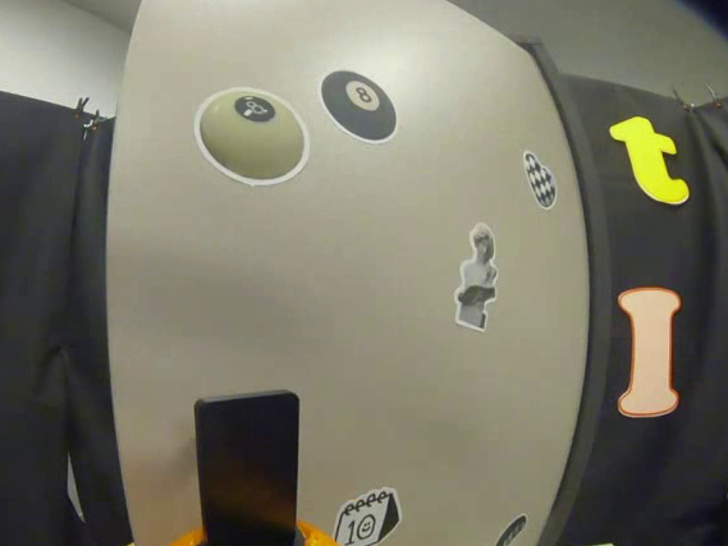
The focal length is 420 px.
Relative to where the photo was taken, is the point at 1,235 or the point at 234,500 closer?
the point at 234,500

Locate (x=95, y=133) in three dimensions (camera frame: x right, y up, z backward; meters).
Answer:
(-0.776, 0.552, -1.025)

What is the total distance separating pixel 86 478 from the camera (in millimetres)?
821

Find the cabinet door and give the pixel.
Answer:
[357, 311]

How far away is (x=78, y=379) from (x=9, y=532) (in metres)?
0.579

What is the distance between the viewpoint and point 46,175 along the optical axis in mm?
949

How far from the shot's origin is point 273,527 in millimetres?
97

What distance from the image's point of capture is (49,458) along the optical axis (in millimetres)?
786

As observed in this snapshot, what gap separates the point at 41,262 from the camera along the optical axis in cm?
90.5

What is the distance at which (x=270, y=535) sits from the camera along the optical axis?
0.315 feet

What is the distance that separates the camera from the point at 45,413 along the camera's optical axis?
818 mm

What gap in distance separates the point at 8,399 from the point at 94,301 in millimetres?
395

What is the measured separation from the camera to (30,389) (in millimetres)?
792

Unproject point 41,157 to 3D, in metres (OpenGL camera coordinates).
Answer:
(-0.920, 0.473, -0.934)

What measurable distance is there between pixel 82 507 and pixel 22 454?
0.941 feet

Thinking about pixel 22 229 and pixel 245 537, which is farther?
pixel 22 229

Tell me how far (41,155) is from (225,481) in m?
1.336
